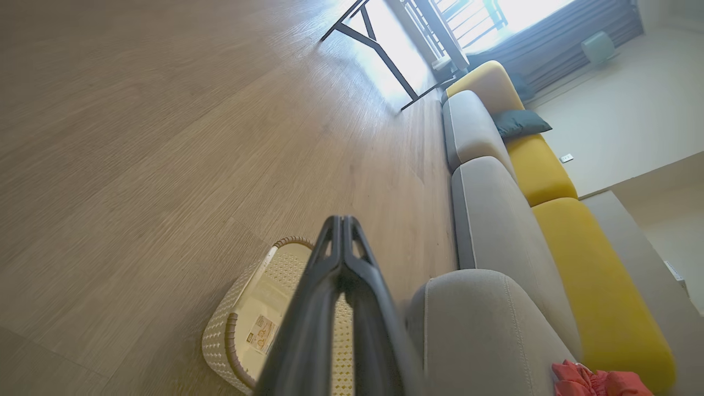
Q: What is the direct line distance between the spot at pixel column 191, row 126 and the seat seen at column 484, row 330? [centimetres] Reply in plain English.
A: About 81.2 cm, straight-line.
Q: How far would I have to move to get from the spot at pixel column 301, row 89 to the clothing seen at column 591, row 381 in a straight line? [centimetres] Reply in plain English.
A: Roughly 110.4 cm in a straight line.
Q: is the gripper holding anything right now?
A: it doesn't look like it's holding anything, since its fingers seem closed with nothing visible between them.
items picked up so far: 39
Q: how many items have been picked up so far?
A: 39 items have been picked up so far.
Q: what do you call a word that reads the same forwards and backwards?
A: it's called a palindrome.
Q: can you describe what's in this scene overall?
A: it's a living room with a wood-look floor, seen at a tilt. a long grey and yellow sofa runs along the right side, with a dark-legged table and a bright window toward the back. a pale woven-style basket sits on the floor near the gripper.
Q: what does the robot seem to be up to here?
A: possibly tidying up the living room
Q: Going by depth from the camera, is the spot at pixel column 301, row 89 the nearer one relative to the clothing seen at column 591, row 381?
A: No.
